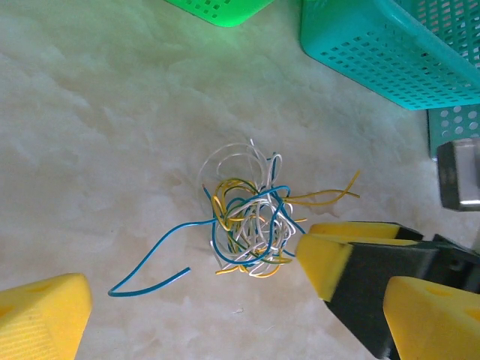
Could you work out how far sideways the hand needs to shift to line up with the green basket at (x=222, y=13)?
left: 1.2 cm
How would the gripper need to translate, in its own coordinates, for its tips to touch the teal basket at (x=410, y=50)?
[A] right: 14.7 cm, down: 6.4 cm, forward: 20.4 cm
[B] left: 14.7 cm, up: 6.4 cm, forward: 20.4 cm
[C] left: 14.7 cm, down: 6.4 cm, forward: 20.4 cm
[D] right: 14.7 cm, up: 6.4 cm, forward: 20.4 cm
[D] right: 14.7 cm, up: 6.4 cm, forward: 20.4 cm
Along the approach axis only, how far from the fingertips to the green basket at (x=222, y=13)?
[A] 9.5 cm
[B] 19.4 cm
[B] 19.4 cm
